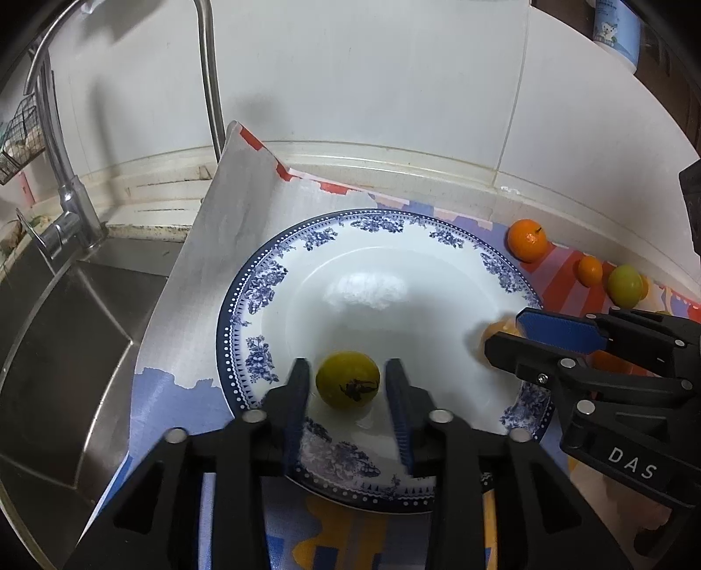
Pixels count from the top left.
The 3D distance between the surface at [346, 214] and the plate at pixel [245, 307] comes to 4.7 in.
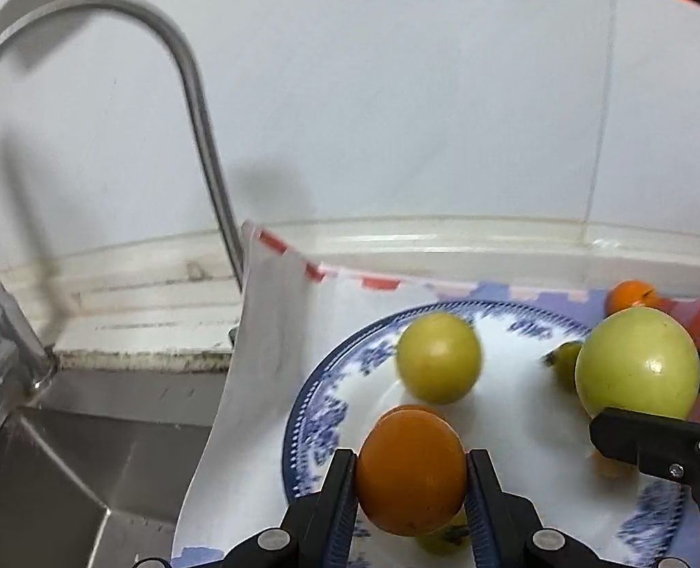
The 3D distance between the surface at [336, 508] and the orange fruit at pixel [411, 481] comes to 0.8 in.
